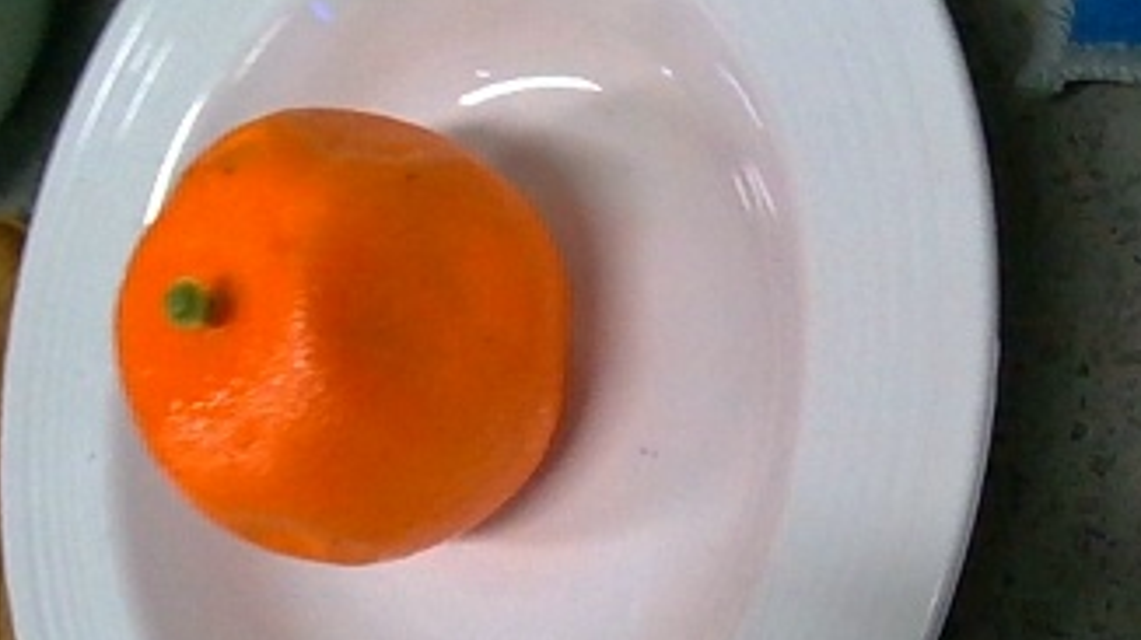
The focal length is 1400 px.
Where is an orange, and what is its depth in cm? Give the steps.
Pixel: (341, 326)
Edges: (117, 335), (568, 335)
Size in the image = 568 - 117 = 451 px
Actual size ≈ 7.0 cm
Depth = focal length · actual size / size in the image = 1400 · 7.0 / 451 = 21.7 cm
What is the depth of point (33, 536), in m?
0.280
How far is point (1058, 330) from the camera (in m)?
0.204
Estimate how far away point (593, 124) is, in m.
0.250
